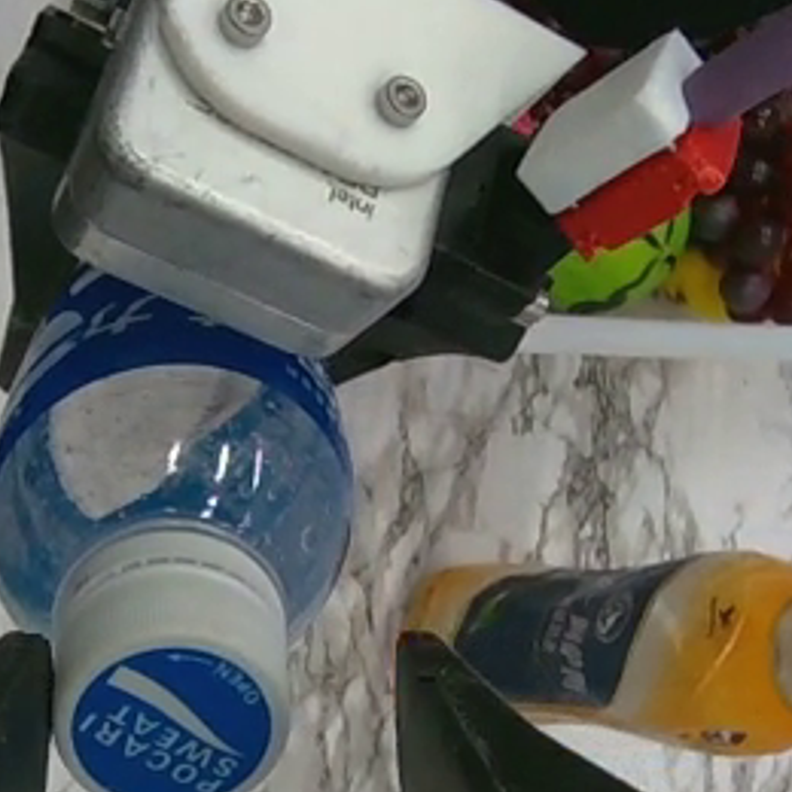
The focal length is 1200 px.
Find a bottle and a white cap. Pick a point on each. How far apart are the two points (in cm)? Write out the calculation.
Bottle: at (162, 507), depth ≈ 16.8 cm
White cap: at (172, 622), depth ≈ 14.3 cm
Gap in the image plane ≈ 1.4 cm
Depth gap = 16.8 - 14.3 = 2.5 cm
Total distance = sqrt(gap in the image plane^2 + depth gap^2) = sqrt(1.4^2 + 2.5^2) = 2.9 cm
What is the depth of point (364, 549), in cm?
50.4
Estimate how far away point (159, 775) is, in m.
0.15
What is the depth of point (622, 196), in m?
0.13
